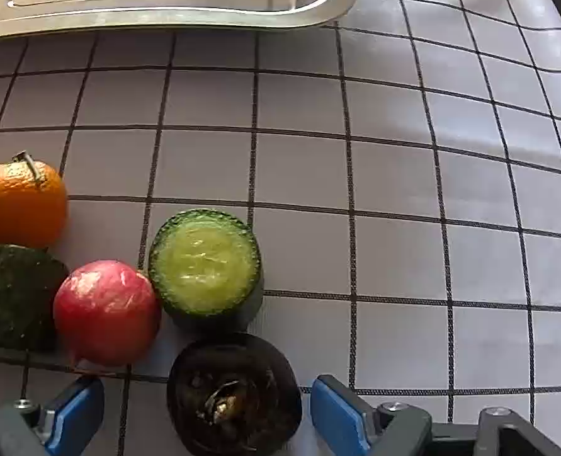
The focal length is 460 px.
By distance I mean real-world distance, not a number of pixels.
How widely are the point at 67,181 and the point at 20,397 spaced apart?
0.09m

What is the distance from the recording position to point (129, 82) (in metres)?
0.21

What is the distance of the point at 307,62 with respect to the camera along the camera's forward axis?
22.0 centimetres

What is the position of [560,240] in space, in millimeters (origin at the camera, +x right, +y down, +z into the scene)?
(136, 3, 198)

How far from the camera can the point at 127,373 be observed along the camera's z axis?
15.9 centimetres

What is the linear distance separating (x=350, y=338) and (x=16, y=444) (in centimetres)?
12.8

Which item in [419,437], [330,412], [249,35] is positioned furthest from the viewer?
[249,35]

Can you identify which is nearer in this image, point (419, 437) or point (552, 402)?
point (419, 437)

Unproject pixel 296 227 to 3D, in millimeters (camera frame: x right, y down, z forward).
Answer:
(6, 0, 187)

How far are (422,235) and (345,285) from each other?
0.04 meters

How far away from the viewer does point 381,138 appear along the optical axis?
0.21m

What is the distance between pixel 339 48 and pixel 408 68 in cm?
3.7

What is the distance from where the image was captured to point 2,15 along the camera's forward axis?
0.731ft

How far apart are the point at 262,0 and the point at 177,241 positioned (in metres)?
0.16

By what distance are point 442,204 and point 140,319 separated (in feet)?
0.44

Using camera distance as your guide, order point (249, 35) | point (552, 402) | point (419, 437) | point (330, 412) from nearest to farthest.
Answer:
1. point (419, 437)
2. point (330, 412)
3. point (552, 402)
4. point (249, 35)

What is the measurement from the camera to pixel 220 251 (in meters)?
0.14

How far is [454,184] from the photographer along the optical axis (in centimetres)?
20.2

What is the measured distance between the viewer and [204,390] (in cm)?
12.3

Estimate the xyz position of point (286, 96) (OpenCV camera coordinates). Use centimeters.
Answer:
(0.4, -6.0, 21.1)

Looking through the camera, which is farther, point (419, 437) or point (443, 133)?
point (443, 133)

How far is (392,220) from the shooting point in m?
0.19
